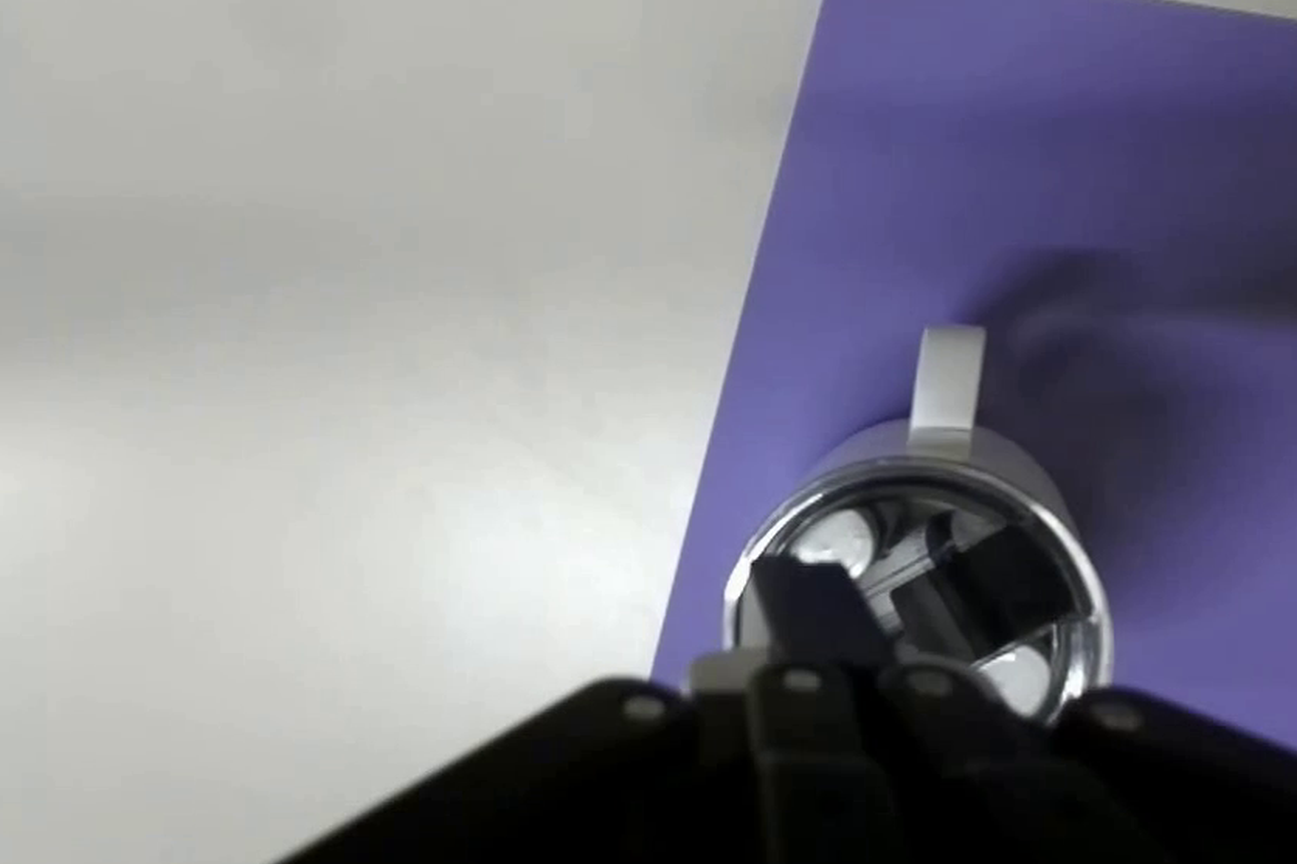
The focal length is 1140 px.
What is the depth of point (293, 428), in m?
0.418
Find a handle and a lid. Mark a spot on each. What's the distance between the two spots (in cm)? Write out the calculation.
Handle: at (947, 379), depth ~ 26.5 cm
Lid: at (933, 523), depth ~ 26.6 cm
Gap across the image ~ 3.4 cm
Depth gap = 26.6 - 26.5 = 0.1 cm
Total distance = sqrt(gap across the image**2 + depth gap**2) = sqrt(3.4**2 + 0.1**2) = 3.4 cm
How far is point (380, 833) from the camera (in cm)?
10.0
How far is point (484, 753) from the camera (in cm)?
11.3
